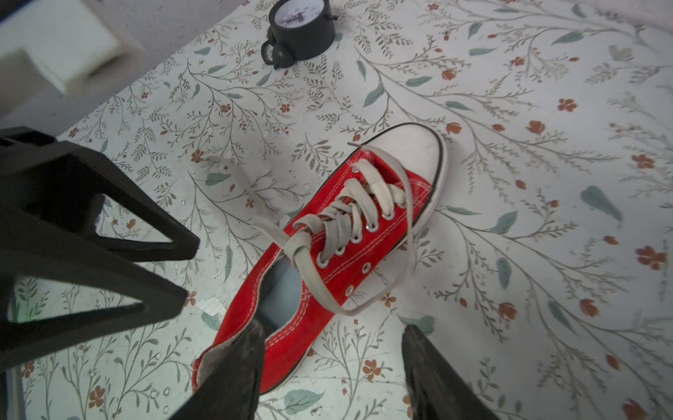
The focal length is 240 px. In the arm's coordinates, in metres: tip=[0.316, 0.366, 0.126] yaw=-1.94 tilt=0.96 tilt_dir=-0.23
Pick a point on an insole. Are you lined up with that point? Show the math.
Insole: at (281, 283)
Spot straight below the gripper: (360, 339)
Offset right in the image ≈ -0.043 m
Offset up in the image ≈ 0.030 m
Image right, in the arm's axes = (cos(yaw), sin(yaw)) = (cos(-1.94), sin(-1.94)) = (-0.361, -0.933)
Image up, in the arm's axes = (-sin(yaw), cos(yaw)) = (0.933, -0.361)
Move = offset right × image right + offset up × image up = -0.043 × (-0.361, -0.933) + 0.030 × (0.933, -0.361) = (0.044, 0.029) m
Goal = tip + move = (0.316, 0.366) + (0.044, 0.029) = (0.360, 0.395) m
Length of the move = √(0.044² + 0.029²) = 0.053 m
Lined up (within 0.02 m)? 0.053 ≥ 0.02, so no
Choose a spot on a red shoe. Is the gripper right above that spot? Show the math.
Red shoe: at (393, 172)
Spot straight below the gripper: (360, 339)
Offset right in the image ≈ 0.036 m
Offset up in the image ≈ 0.108 m
Image right, in the arm's axes = (cos(yaw), sin(yaw)) = (cos(-1.94), sin(-1.94)) = (-0.361, -0.933)
Image up, in the arm's axes = (-sin(yaw), cos(yaw)) = (0.933, -0.361)
Move = offset right × image right + offset up × image up = 0.036 × (-0.361, -0.933) + 0.108 × (0.933, -0.361) = (0.088, -0.073) m
Goal = tip + move = (0.316, 0.366) + (0.088, -0.073) = (0.404, 0.293) m
Length of the move = √(0.088² + (-0.073)²) = 0.114 m
Lined up (within 0.02 m)? 0.114 ≥ 0.02, so no
